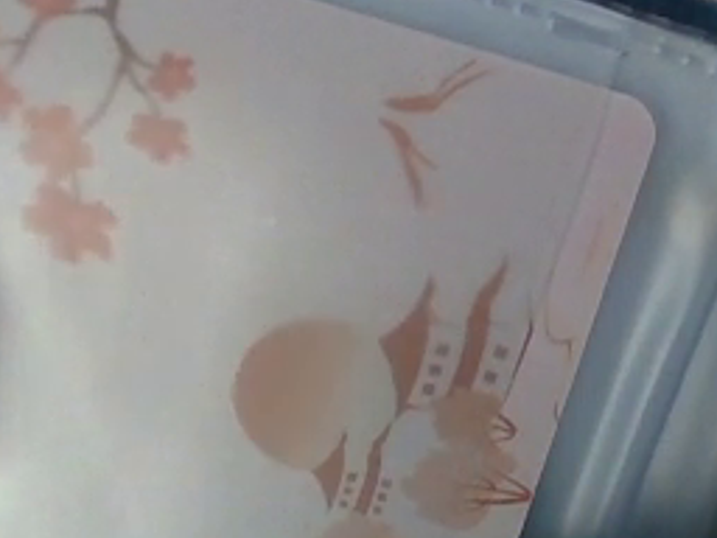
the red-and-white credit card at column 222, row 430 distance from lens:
0.09 meters
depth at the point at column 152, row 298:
0.09 meters
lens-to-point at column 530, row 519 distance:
0.09 meters
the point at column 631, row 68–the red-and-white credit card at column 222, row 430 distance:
0.04 meters
